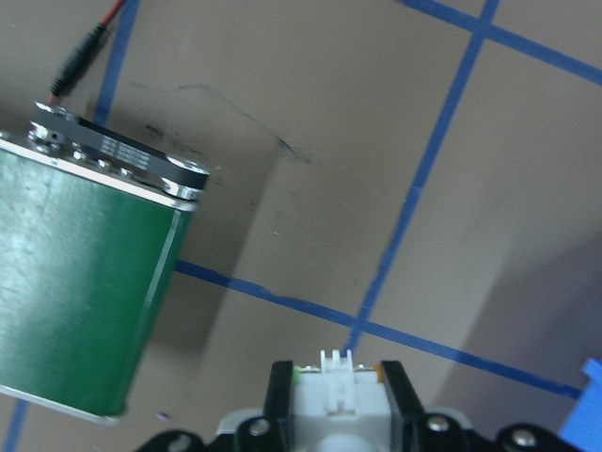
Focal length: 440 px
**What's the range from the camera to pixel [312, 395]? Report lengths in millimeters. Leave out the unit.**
139

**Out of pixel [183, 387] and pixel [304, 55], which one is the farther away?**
pixel [183, 387]

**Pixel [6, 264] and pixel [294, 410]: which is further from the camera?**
pixel [6, 264]

